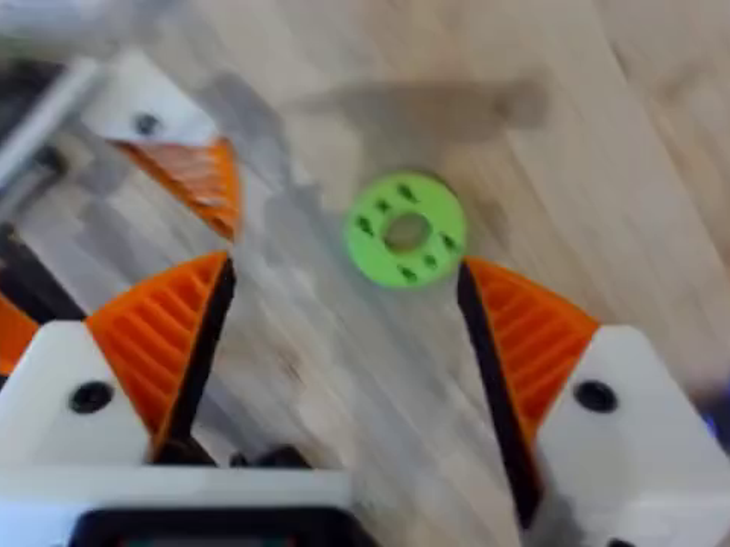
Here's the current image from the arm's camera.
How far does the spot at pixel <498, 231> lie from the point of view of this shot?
0.441 m
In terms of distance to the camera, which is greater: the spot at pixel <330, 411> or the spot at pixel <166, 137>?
the spot at pixel <330, 411>
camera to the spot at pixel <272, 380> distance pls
0.476 m
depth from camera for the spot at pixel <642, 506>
0.100 m
